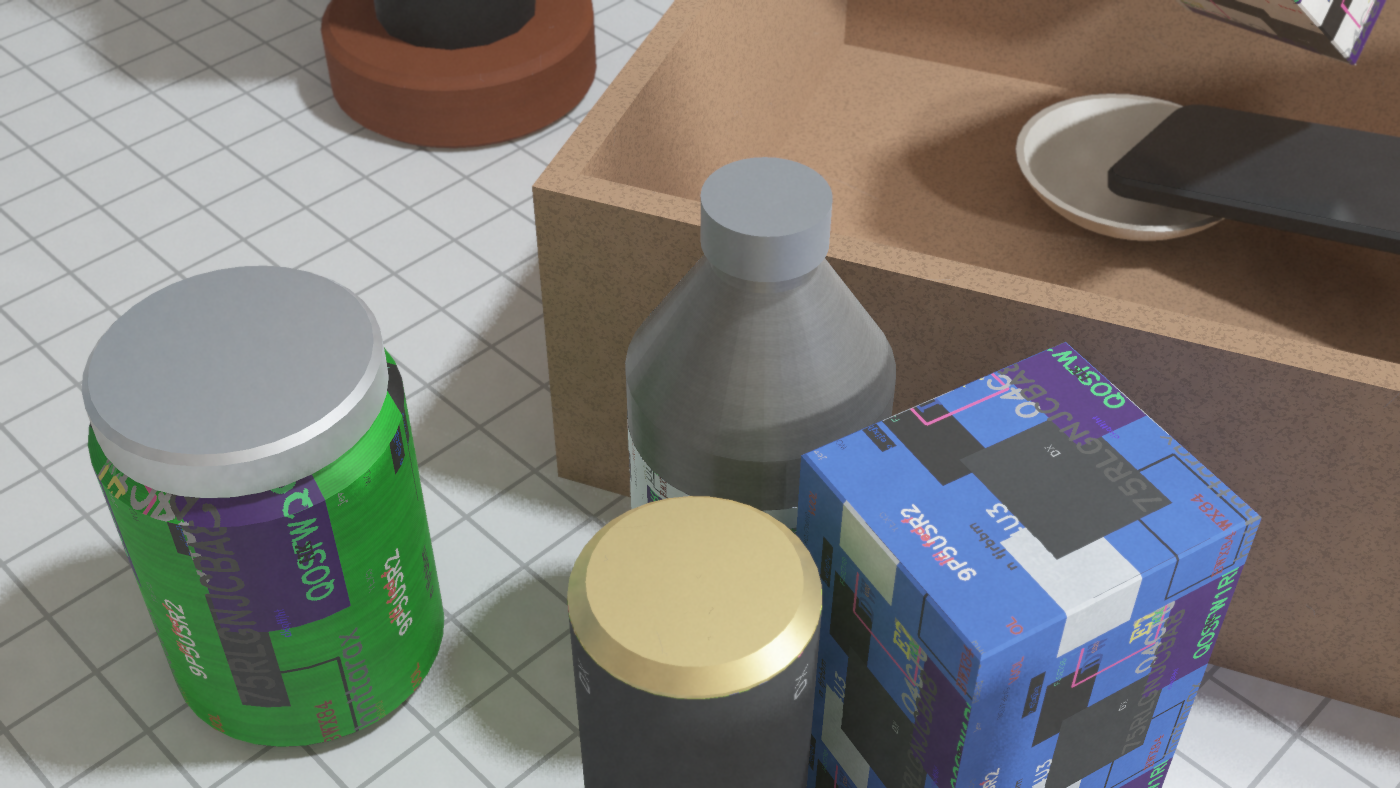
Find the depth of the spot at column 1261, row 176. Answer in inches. 22.9
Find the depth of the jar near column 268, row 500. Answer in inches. 15.1
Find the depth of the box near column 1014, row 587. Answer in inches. 12.9
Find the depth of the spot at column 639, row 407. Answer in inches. 15.1
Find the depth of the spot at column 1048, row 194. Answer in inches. 23.8
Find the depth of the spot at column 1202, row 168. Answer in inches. 23.3
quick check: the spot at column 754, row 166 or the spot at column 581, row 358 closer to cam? spot at column 754, row 166
